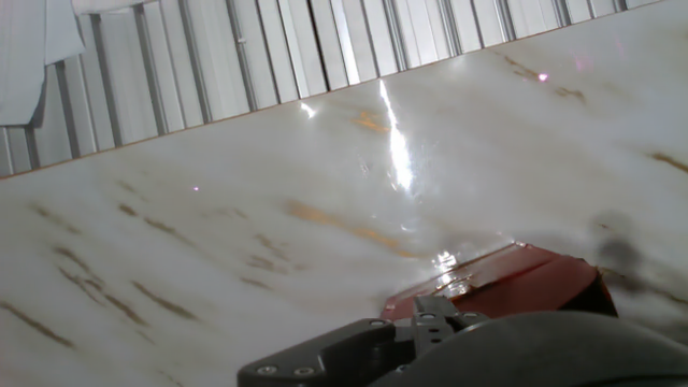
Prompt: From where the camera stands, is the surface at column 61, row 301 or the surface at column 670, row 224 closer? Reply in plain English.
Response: Going with the surface at column 670, row 224.

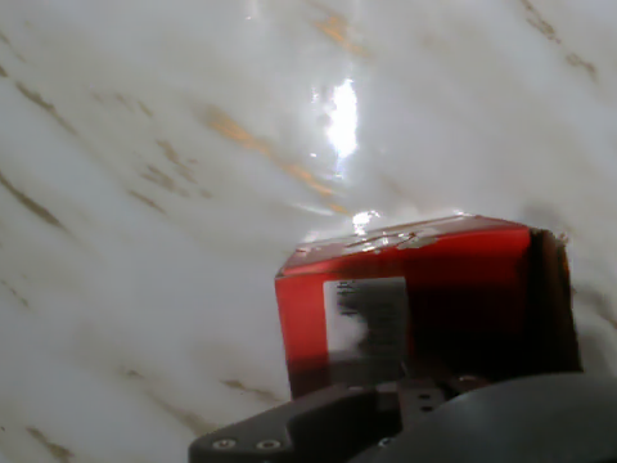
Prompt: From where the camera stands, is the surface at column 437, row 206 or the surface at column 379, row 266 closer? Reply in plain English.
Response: Going with the surface at column 379, row 266.

